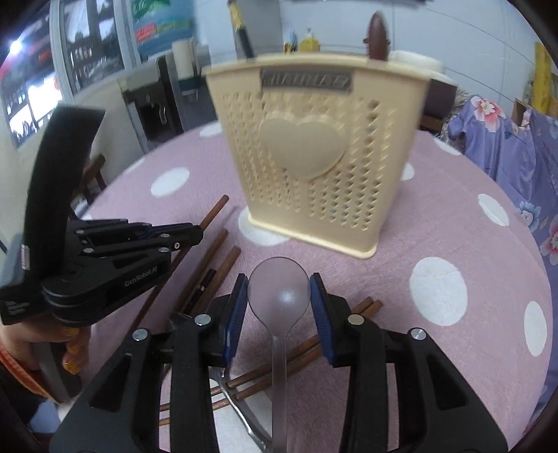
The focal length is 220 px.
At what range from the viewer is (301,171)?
5.66 inches

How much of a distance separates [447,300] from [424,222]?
9.4 cm

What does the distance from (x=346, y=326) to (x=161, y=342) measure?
7.5 cm

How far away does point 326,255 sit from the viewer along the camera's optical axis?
188 millimetres

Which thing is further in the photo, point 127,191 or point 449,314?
point 127,191

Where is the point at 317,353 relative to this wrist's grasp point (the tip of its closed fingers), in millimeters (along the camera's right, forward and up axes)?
(26, -2, -52)

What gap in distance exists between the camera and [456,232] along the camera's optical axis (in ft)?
0.599

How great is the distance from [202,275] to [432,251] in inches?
8.81

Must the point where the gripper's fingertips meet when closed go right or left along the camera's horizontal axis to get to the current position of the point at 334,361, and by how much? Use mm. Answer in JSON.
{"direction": "right", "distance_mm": 19}

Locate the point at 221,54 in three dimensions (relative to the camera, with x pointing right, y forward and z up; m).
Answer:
(-0.247, 0.693, 0.743)

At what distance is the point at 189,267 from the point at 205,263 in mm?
18

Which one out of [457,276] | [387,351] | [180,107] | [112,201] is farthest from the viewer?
[180,107]

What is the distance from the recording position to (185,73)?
1.998ft

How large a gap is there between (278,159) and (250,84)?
55 millimetres

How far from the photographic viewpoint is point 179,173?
31.6cm

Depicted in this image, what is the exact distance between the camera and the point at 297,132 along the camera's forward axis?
12.1 cm

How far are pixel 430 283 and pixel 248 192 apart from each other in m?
0.188

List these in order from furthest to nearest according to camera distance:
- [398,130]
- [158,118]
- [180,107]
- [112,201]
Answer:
[158,118] → [180,107] → [112,201] → [398,130]

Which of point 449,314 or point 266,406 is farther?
point 449,314

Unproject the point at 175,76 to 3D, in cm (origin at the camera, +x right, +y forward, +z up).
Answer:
(-40.7, 62.3, 59.0)

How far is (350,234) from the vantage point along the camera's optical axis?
16.9 centimetres

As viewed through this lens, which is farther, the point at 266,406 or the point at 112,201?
the point at 112,201

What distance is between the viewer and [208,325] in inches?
2.93

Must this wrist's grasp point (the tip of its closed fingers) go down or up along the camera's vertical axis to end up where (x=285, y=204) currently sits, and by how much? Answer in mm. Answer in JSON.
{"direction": "up", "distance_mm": 54}

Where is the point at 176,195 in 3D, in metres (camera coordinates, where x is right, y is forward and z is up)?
(-0.143, 0.274, 0.042)

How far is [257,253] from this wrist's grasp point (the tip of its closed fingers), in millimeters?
70

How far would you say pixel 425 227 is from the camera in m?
0.194
